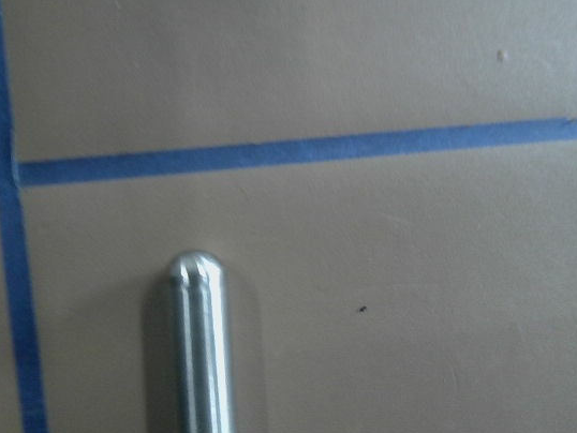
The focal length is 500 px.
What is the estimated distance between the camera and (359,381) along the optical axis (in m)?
0.21

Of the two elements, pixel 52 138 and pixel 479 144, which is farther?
pixel 479 144

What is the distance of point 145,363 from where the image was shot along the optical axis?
19.8 centimetres

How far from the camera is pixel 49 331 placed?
0.636 ft

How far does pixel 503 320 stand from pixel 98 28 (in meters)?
0.21

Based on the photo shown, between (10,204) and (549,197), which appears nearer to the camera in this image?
(10,204)

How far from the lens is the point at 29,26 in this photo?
7.48 inches

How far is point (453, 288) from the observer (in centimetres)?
21.3

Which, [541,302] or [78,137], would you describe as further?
[541,302]

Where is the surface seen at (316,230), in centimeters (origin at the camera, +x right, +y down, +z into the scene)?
(1.2, 0.6, 20.5)

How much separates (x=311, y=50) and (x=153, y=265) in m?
0.11

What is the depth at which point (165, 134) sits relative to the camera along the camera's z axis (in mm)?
197

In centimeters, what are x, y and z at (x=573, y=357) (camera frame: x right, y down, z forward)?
(12.3, 6.1, 22.0)

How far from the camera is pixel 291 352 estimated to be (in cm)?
20.3

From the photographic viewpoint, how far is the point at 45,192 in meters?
0.19

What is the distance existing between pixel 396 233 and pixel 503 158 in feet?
0.18

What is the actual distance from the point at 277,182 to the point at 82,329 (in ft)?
0.32

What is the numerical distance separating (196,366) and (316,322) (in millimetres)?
51

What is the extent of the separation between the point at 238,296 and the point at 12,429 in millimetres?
102

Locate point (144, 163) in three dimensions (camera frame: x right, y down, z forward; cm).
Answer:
(-5.7, -2.1, 19.7)

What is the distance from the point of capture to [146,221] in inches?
7.77
